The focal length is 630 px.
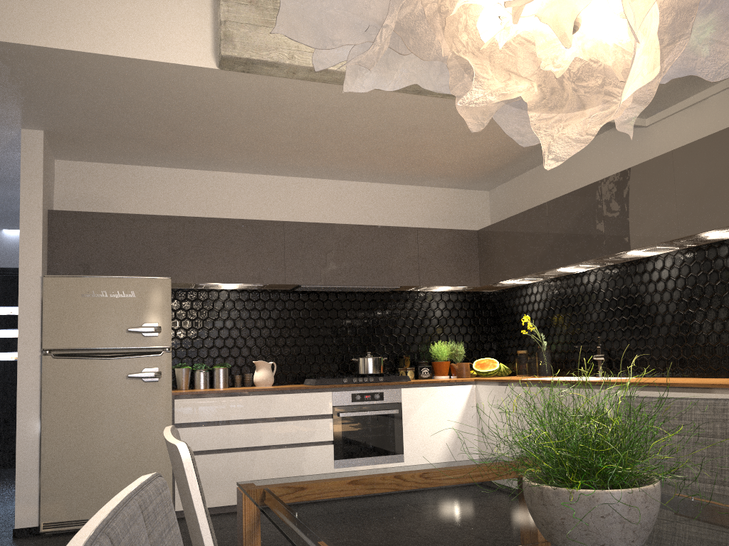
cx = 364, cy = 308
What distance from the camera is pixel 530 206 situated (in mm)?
5635

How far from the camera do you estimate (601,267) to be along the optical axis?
4.76 m

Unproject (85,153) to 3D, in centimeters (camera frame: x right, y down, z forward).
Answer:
(-215, -118, 484)

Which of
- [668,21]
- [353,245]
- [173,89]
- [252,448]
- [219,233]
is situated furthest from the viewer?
[353,245]

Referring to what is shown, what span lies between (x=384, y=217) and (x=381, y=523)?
4760 millimetres

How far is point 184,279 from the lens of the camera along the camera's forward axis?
4.86m

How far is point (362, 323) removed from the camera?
569cm

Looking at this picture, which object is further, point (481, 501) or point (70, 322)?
point (70, 322)

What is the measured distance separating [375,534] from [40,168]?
13.4 feet

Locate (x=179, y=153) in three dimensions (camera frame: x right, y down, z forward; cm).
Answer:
(-144, -120, 490)

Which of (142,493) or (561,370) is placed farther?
(561,370)

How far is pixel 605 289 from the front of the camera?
472 centimetres

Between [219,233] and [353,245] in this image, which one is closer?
[219,233]

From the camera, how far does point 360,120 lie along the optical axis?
14.3ft

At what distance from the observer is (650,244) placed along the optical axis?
12.7ft

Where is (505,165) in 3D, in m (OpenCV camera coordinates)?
(1.23, -1.24, 5.48)

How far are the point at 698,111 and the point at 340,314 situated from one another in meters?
3.13

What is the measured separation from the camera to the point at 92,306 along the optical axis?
4.28 meters

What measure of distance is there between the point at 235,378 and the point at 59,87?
2.50m

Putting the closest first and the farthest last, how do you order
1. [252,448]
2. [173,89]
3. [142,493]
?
[142,493] → [173,89] → [252,448]

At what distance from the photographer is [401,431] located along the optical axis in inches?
200

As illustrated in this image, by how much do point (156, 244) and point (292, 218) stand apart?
1.25 metres

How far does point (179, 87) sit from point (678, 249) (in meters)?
3.25
